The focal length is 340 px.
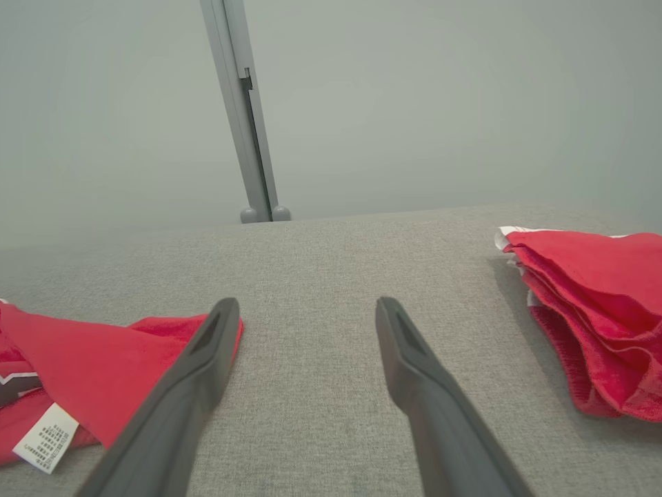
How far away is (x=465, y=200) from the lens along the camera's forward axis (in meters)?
0.738

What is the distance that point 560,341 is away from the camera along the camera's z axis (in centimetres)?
22.7

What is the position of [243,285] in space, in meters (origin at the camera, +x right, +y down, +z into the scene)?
(-0.081, 0.033, 0.300)

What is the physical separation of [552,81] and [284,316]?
642 mm

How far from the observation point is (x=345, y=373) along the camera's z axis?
0.216 m

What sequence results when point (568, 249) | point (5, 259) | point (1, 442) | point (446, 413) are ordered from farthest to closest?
point (5, 259)
point (568, 249)
point (1, 442)
point (446, 413)

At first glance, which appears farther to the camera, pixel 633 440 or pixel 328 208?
pixel 328 208

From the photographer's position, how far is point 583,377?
0.665 ft

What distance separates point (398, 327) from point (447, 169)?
0.671 metres

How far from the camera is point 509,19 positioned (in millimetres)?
577

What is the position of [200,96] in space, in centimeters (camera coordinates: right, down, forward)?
(-24.8, -28.5, 63.5)

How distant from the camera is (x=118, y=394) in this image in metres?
0.187

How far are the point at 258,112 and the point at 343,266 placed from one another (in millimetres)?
451

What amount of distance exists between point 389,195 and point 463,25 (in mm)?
301

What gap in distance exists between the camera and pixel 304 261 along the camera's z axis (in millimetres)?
330

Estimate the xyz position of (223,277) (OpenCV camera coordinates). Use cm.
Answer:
(-10.3, 2.6, 31.3)

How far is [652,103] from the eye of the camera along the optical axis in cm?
64.4

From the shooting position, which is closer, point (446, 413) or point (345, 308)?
point (446, 413)

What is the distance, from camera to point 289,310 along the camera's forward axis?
0.881ft

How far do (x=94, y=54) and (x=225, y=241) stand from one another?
0.504m

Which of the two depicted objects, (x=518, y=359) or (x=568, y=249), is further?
(x=568, y=249)

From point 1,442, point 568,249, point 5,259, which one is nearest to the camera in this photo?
point 1,442

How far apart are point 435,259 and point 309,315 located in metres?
0.133
